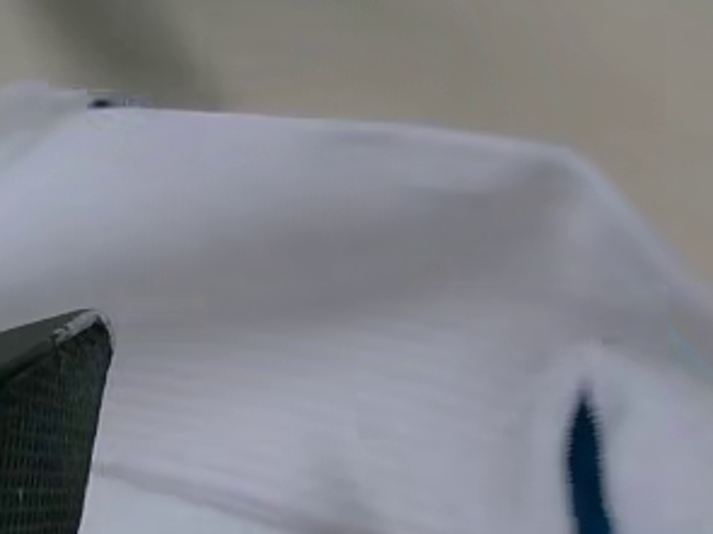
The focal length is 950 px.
Depth to the point at (346,402), please. A rough figure will do. Reply in plain English.
Answer: The estimated depth of the point at (346,402) from the camera is 17 centimetres.
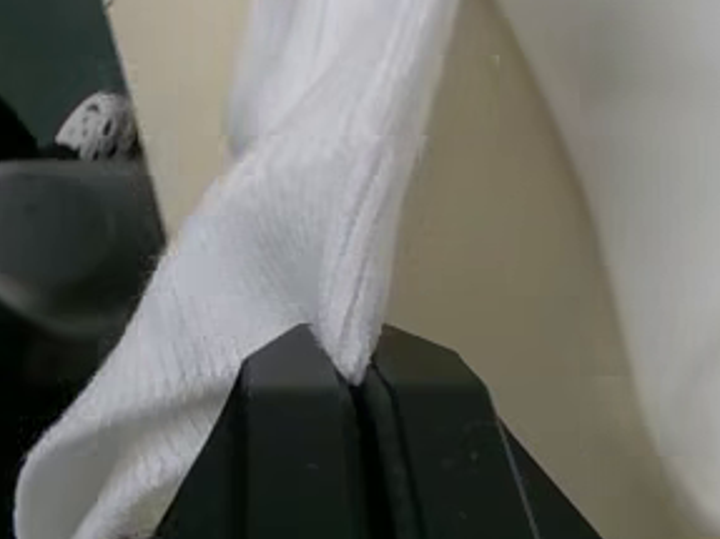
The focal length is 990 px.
Depth to the point at (620,429), please. A rough figure will do. Reply in plain English.
Answer: The estimated depth of the point at (620,429) from the camera is 14 centimetres.
